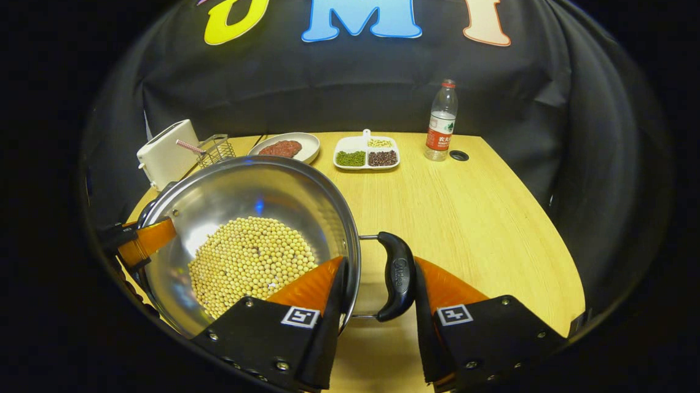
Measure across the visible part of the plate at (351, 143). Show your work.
Actual span ≈ 16.5 cm
Edge pixels: (334, 149), (397, 149)
Span in pixels = 397 − 334 = 63 px
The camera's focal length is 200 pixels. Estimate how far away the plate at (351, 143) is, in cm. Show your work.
Depth = focal length × actual span ÷ span in pixels = 200 × 16.5 ÷ 63 = 52.4 cm
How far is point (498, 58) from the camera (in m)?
0.419
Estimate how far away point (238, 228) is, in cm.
20.9
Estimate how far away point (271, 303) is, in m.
0.064
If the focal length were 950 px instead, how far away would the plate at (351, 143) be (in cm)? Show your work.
Depth = focal length × actual span ÷ span in pixels = 950 × 16.5 ÷ 63 = 248.8 cm
